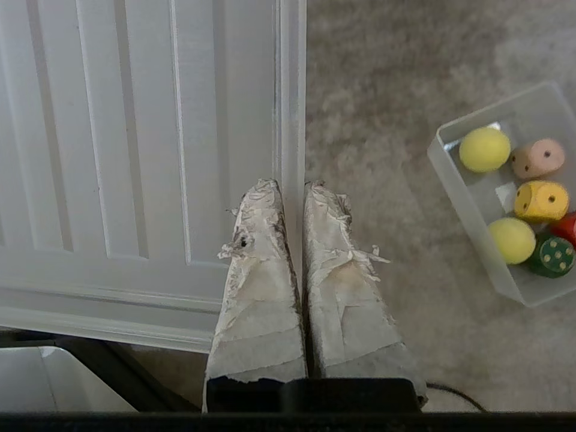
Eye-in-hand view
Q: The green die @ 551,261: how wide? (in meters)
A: Something like 0.053 meters.
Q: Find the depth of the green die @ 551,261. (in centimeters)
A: About 51.4 centimeters from the camera.
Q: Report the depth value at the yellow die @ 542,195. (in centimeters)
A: Around 52.3 centimeters.
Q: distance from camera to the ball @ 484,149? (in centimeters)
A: That's 53.4 centimeters.
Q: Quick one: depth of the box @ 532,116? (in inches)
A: Estimated at 21.1 inches.
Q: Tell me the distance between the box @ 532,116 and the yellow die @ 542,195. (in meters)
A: It comes to 0.114 meters.
